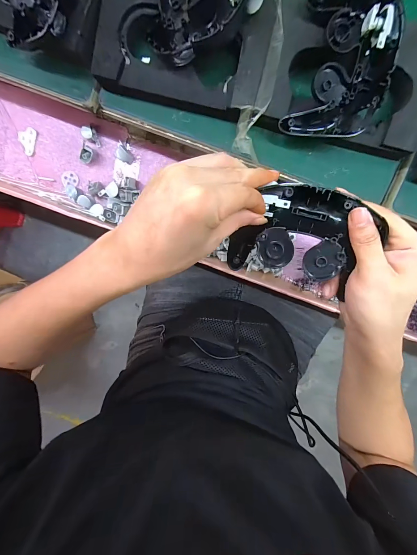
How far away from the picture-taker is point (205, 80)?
302 millimetres

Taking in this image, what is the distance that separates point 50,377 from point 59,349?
0.145m

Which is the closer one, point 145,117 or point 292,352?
point 145,117

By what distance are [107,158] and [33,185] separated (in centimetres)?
14.1

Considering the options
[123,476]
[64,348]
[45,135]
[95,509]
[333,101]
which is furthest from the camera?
[64,348]

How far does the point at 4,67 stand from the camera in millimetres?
340

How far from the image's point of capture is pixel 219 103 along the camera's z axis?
300 millimetres

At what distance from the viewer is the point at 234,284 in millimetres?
517

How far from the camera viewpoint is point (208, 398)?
334 mm

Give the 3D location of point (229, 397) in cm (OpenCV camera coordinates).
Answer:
(2.9, 16.7, 35.0)

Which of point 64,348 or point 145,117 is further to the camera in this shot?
point 64,348

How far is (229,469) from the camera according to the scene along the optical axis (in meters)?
0.210

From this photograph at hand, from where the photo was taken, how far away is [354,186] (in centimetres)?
33.4

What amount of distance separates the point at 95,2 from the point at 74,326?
1.191 m

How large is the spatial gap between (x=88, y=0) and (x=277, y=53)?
0.229m

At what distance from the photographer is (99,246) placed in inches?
8.47

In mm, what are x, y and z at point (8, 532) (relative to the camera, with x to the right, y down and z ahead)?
(-122, 156, 155)

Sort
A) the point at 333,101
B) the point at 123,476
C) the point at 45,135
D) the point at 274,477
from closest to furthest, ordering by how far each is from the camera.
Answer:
the point at 123,476 < the point at 274,477 < the point at 333,101 < the point at 45,135

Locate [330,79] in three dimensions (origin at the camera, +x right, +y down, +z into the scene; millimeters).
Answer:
(127, -207, 264)

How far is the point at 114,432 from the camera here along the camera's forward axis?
0.251 metres

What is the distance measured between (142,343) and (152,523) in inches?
13.34

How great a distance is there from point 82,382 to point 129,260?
1.398 metres

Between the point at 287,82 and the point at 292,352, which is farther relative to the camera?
the point at 292,352
